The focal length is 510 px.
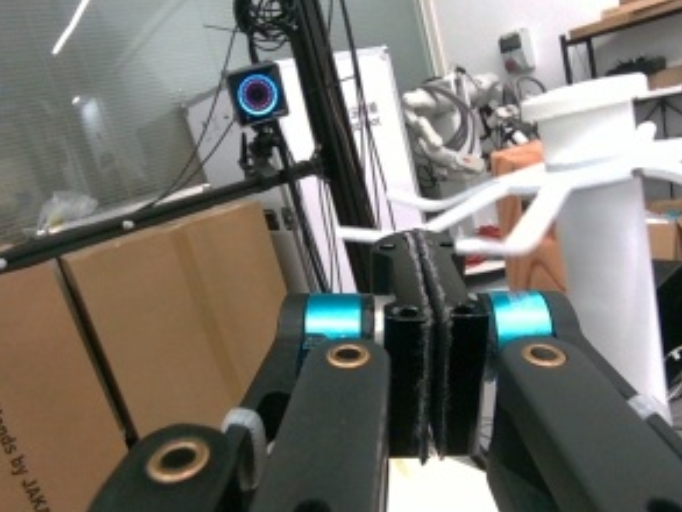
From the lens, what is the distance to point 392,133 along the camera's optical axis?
241.1 centimetres

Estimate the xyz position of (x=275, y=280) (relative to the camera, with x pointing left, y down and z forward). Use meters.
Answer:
(0.269, 0.102, 2.130)

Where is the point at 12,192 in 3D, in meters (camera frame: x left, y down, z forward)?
(1.502, -0.294, 2.367)

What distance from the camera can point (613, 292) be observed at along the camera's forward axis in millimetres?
111

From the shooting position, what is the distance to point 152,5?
266.7 centimetres

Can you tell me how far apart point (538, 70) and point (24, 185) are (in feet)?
9.493

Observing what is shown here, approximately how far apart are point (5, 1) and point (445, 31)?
2.516 m

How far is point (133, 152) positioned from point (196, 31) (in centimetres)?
76.5

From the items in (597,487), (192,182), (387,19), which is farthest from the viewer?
(387,19)

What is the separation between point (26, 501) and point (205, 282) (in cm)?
88.8

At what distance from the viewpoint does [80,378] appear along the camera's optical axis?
1717mm

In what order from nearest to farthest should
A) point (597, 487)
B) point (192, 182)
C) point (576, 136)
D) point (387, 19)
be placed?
1. point (597, 487)
2. point (576, 136)
3. point (192, 182)
4. point (387, 19)

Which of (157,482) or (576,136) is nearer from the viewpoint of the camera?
(157,482)

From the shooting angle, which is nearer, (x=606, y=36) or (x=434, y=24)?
(x=606, y=36)

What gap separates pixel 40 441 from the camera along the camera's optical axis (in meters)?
1.650

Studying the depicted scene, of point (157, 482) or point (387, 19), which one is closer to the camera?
point (157, 482)

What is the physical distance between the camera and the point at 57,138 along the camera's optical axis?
2459 mm

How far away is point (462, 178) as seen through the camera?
2.893 meters

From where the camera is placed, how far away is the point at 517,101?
3.067 meters

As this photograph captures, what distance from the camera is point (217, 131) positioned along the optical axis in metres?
2.504

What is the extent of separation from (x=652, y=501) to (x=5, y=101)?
2860 millimetres

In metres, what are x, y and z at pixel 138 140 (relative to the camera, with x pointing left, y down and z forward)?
(1.046, -0.598, 2.658)

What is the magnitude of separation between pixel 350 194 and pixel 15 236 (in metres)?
1.810
